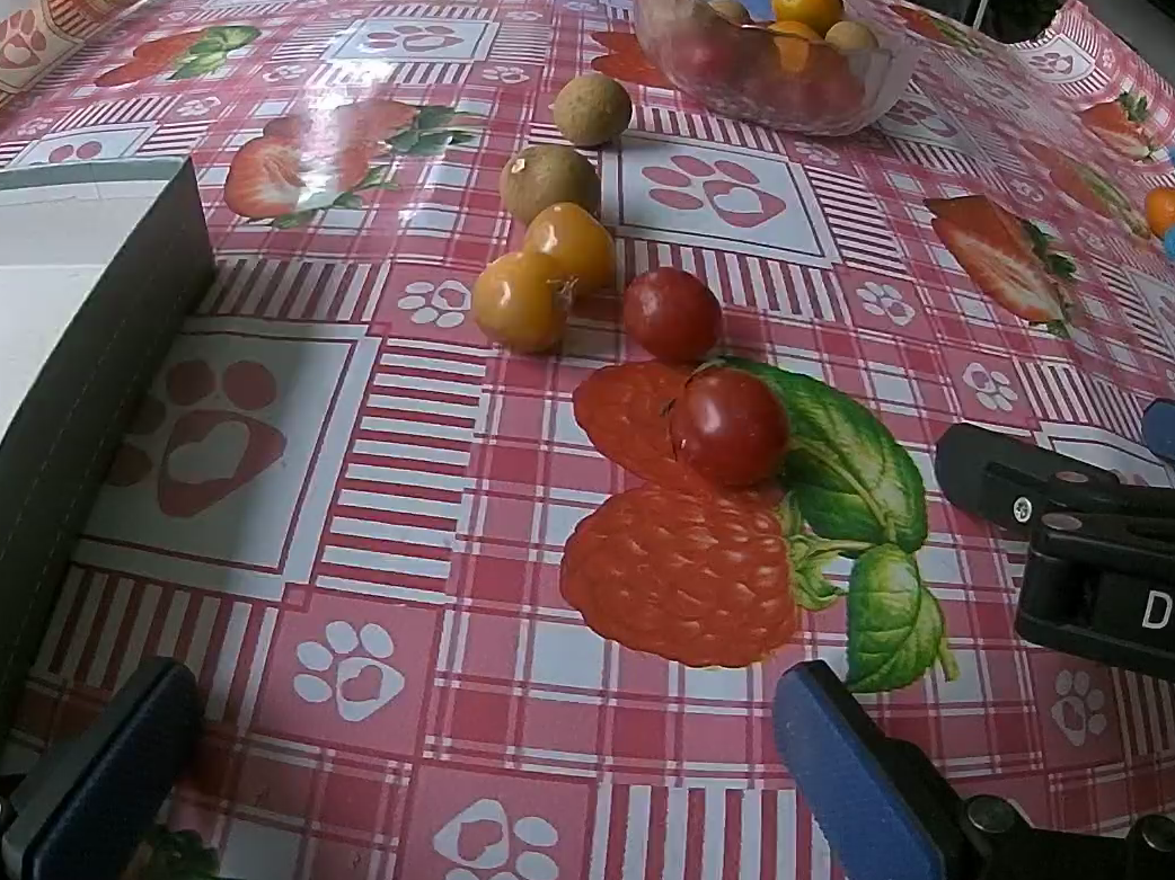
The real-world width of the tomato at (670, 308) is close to 0.9 in.
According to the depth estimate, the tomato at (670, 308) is 5.9 in from the camera.
